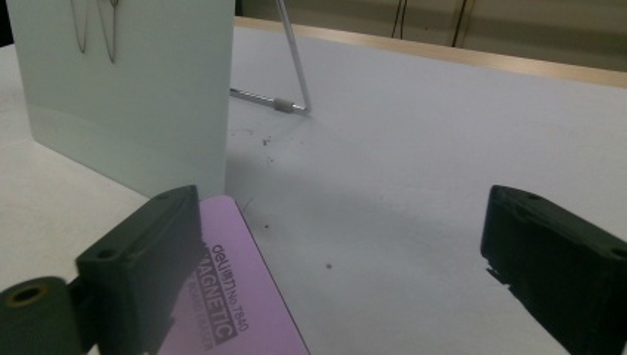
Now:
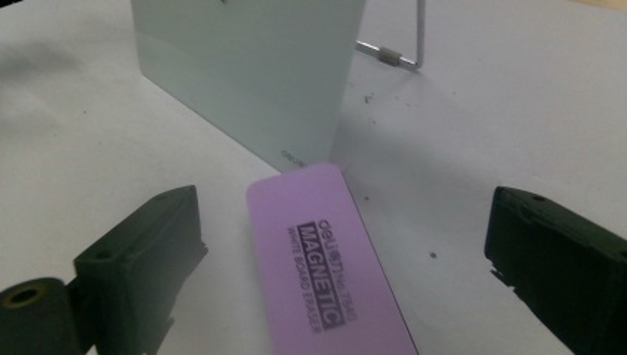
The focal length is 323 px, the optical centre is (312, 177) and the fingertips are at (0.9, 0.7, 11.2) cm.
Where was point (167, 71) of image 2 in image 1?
[62, 134]
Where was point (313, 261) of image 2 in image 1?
[206, 284]
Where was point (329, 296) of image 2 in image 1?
[221, 313]
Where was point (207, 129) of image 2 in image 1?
[106, 185]
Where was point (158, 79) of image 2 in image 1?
[53, 143]
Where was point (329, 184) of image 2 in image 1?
[223, 213]
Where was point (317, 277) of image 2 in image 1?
[210, 297]
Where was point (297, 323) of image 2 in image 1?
[189, 344]
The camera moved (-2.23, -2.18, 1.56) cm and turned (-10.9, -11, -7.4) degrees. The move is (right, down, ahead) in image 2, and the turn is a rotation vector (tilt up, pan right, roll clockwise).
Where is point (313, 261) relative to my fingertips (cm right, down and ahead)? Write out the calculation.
Same point in image 1: (206, 284)
Lens distortion: small
With the camera's turn undone = (206, 284) rotated by (10.9, 11, 7.4) degrees = (266, 207)
Disparity in y = 207 - 261 = -54 px
Pixels from centre = 207 - 177 = 30 px
Depth = (focal length * move down - pixels from centre * move ahead) / disparity = (323 * (-2.18) - 30 * 1.56) / (-54) = (-704.14 - 46.8) / (-54) = -750.94 / (-54) = 13.9 cm
Right of the camera = (x - centre x) * depth / focal length = (313 - 312) * 13.9 / 323 = 0.0 cm
Down from the camera = (y - centre y) * depth / focal length = (261 - 177) * 13.9 / 323 = 3.6 cm
From the fingertips = (right, down, depth) - fingertips = (0.0, 3.6, 13.9) - (0.9, 0.7, 11.2) = (-0.9, 2.9, 2.7) cm
Between the fingers? no
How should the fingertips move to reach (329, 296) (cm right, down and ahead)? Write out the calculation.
Same point in image 1: (221, 313)
Lens distortion: small
With the camera's turn undone = (221, 313) rotated by (10.9, 11, 7.4) degrees = (277, 234)
Disparity in y = 234 - 296 = -62 px
Pixels from centre = 234 - 177 = 57 px
Depth = (focal length * move down - pixels from centre * move ahead) / disparity = (323 * (-2.18) - 57 * 1.56) / (-62) = (-704.14 - 88.92) / (-62) = -793.06 / (-62) = 12.8 cm
Right of the camera = (x - centre x) * depth / focal length = (329 - 312) * 12.8 / 323 = 0.7 cm
Down from the camera = (y - centre y) * depth / focal length = (296 - 177) * 12.8 / 323 = 4.7 cm
From the fingertips = (right, down, depth) - fingertips = (0.7, 4.7, 12.8) - (0.9, 0.7, 11.2) = (-0.2, 4.0, 1.6) cm
Between the fingers? no
